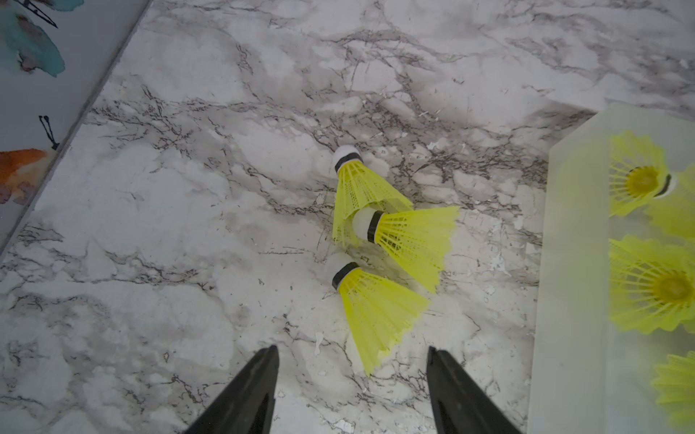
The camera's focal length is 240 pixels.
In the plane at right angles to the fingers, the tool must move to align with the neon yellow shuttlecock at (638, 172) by twenty-one centimetres right and four centimetres up.
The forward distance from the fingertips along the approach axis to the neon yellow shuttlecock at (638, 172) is eleven centimetres.
